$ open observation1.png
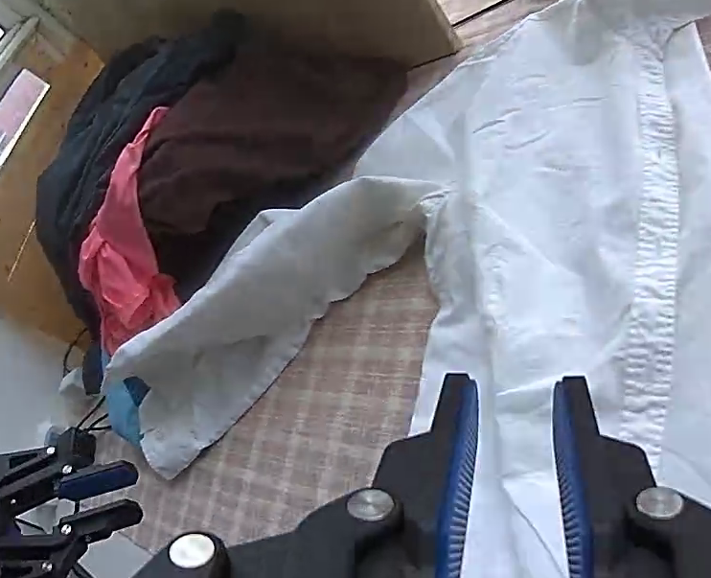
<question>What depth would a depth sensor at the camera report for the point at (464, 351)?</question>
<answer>14.6 inches</answer>
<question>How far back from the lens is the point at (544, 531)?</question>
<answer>11.0 inches</answer>
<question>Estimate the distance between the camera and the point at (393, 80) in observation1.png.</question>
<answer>23.6 inches</answer>
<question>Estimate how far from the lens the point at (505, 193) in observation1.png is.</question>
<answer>15.6 inches</answer>
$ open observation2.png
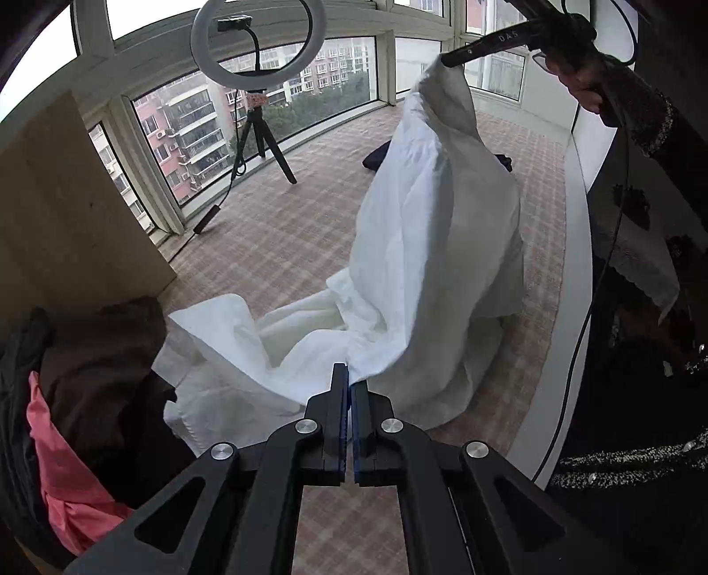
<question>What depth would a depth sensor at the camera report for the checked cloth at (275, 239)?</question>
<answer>16.1 inches</answer>
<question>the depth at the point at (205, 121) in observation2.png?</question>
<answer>18.1 inches</answer>
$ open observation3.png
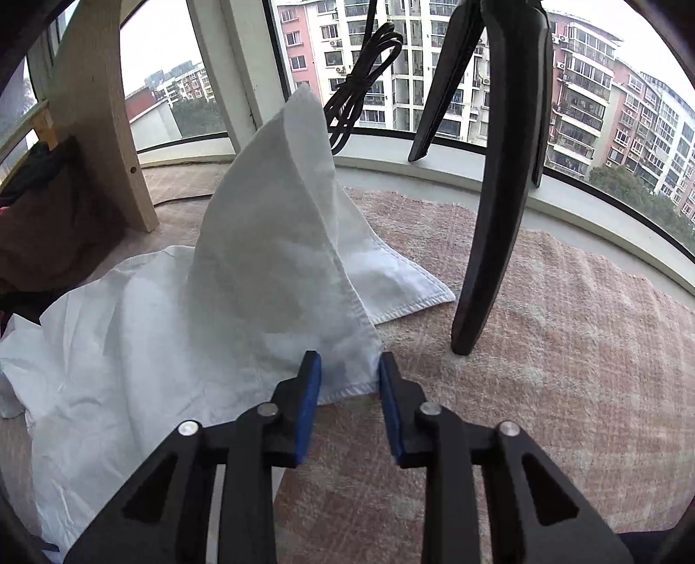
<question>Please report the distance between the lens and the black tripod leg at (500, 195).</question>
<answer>3.2 inches</answer>
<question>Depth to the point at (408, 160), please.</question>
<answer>8.2 inches</answer>
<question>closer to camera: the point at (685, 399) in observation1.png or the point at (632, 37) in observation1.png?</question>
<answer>the point at (685, 399) in observation1.png</answer>
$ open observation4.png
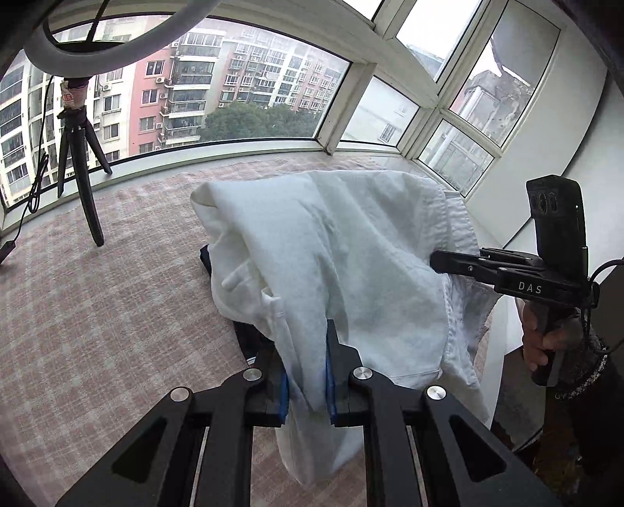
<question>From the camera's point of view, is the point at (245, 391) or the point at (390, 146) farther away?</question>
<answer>the point at (390, 146)</answer>
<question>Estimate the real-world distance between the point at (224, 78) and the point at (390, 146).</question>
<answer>37.9 inches</answer>
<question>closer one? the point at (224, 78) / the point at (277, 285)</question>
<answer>the point at (277, 285)</answer>
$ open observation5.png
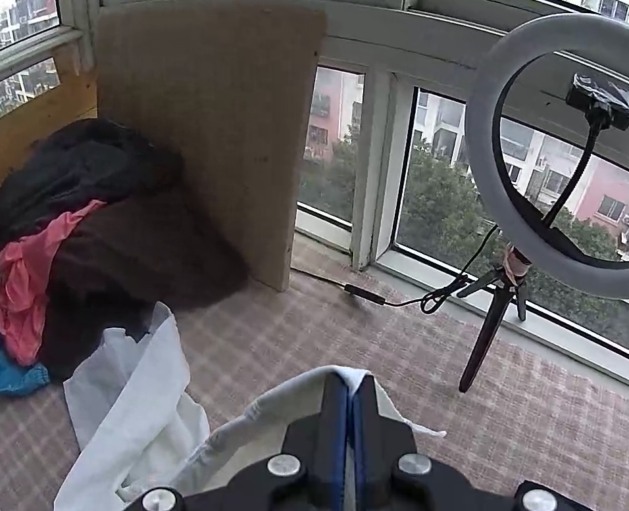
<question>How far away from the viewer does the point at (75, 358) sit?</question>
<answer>19.9 inches</answer>
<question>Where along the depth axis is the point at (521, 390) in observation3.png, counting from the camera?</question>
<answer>4.3 inches</answer>
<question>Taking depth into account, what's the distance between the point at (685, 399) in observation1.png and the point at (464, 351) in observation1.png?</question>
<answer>5.8 inches</answer>
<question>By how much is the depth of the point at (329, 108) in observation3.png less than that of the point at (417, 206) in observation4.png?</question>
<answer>2.4 inches</answer>
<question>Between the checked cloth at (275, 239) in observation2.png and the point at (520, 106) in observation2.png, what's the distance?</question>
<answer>61.0 inches</answer>
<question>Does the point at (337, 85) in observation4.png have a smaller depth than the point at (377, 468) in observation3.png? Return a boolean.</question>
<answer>false</answer>
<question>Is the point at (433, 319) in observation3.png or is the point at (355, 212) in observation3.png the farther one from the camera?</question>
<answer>the point at (355, 212) in observation3.png</answer>
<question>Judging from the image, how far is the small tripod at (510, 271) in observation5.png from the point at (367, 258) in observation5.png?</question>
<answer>11.5 inches</answer>
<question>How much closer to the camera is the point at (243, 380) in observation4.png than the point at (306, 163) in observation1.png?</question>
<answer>19.9 inches</answer>
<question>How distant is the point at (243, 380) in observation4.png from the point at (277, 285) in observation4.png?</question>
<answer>1.5 inches</answer>
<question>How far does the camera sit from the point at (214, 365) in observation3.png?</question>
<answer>5.1 inches</answer>
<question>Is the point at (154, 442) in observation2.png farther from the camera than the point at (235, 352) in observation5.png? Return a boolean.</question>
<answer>false</answer>
